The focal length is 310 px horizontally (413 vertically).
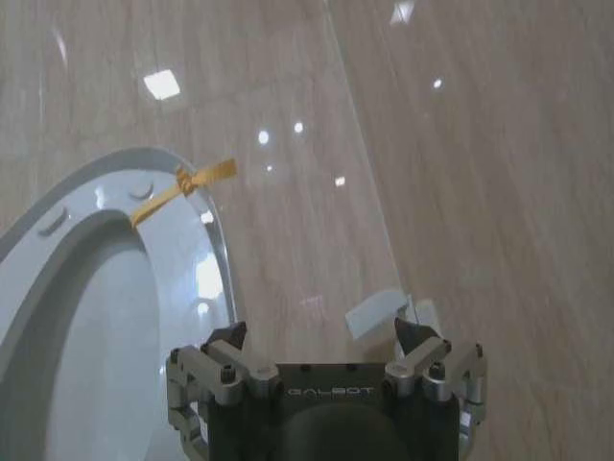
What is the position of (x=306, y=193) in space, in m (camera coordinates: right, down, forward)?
(-0.008, -0.070, 0.712)

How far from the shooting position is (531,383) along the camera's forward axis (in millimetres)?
328

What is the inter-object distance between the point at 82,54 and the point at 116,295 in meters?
0.652

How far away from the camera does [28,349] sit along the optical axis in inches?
13.48

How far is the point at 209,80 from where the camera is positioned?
773mm

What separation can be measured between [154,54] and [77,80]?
19.0cm

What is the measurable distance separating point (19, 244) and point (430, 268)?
1.871 ft

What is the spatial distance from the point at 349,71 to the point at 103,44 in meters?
0.624

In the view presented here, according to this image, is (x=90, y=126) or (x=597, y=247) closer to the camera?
(x=597, y=247)

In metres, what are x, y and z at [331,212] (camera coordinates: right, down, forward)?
(0.048, -0.037, 0.703)

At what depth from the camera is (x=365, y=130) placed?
0.714 meters

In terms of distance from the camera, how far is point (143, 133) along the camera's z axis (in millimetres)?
735

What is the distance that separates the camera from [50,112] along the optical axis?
0.744 meters

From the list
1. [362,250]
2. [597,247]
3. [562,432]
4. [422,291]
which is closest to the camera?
[597,247]

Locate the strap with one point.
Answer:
[182,181]

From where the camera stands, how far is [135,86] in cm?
76.3

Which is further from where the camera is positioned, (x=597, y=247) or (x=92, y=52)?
(x=92, y=52)

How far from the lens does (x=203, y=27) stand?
0.807m
